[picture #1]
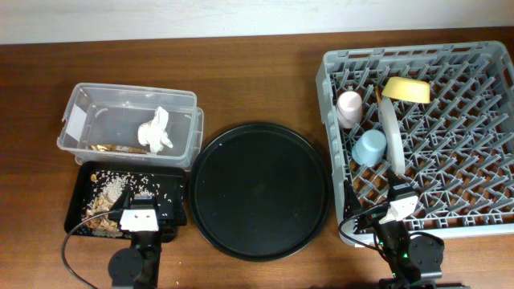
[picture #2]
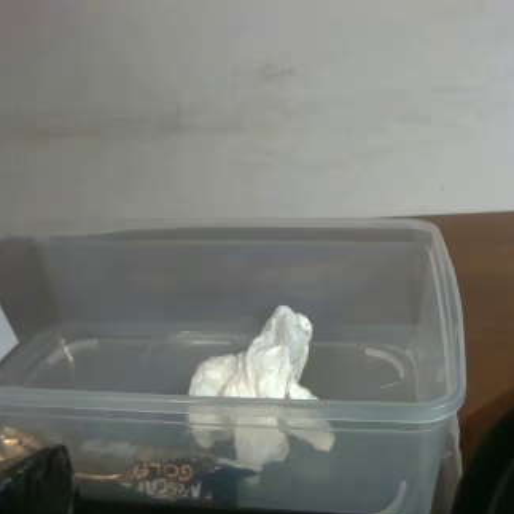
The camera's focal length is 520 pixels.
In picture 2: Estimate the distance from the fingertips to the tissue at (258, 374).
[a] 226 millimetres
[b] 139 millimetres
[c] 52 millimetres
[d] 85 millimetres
a
